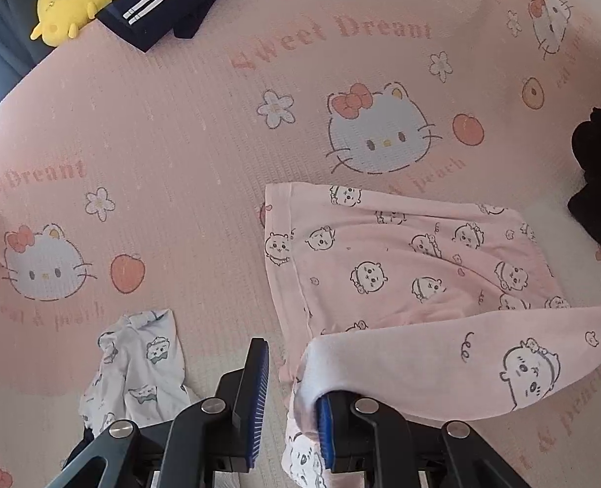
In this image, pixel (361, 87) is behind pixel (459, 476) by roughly 0.33 meters.
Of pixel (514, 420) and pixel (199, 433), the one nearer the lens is pixel (199, 433).
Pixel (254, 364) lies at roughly 0.10 meters from the camera.
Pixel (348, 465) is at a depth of 0.07 meters.
